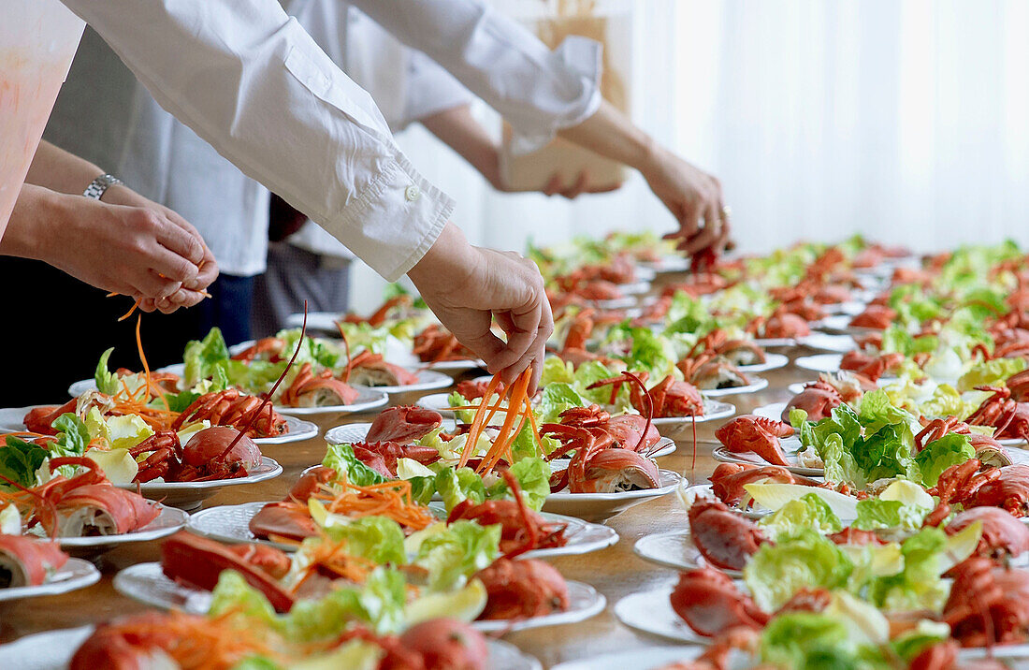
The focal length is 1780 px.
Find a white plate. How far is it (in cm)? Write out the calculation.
Location: (201, 600)
Opposite edges: (114, 584), (596, 612)
Apparent size = √((596 − 114)² + (612 − 584)²) = 483 px
True size ≈ 26.3 cm
Distance from the camera = focal length × true size ÷ apparent size = 1780 × 26.3 ÷ 483 = 96.9 cm
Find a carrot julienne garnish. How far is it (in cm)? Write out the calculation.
Location: (376, 502)
Opposite edges: (315, 491), (434, 517)
Apparent size = √((434 − 315)² + (517 − 491)²) = 122 px
True size ≈ 7.4 cm
Distance from the camera = focal length × true size ÷ apparent size = 1780 × 7.4 ÷ 122 = 108.0 cm
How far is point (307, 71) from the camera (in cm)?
117.7
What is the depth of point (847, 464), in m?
1.234
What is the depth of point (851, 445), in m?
1.245
